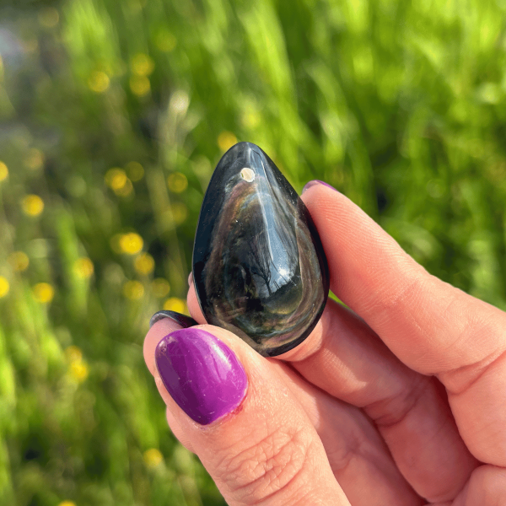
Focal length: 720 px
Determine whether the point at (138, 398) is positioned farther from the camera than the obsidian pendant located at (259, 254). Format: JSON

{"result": true}

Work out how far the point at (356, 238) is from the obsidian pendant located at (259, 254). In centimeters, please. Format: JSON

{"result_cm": 2.7}

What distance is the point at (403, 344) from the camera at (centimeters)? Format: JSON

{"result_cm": 15.2}

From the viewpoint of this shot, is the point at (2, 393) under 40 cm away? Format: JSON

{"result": true}

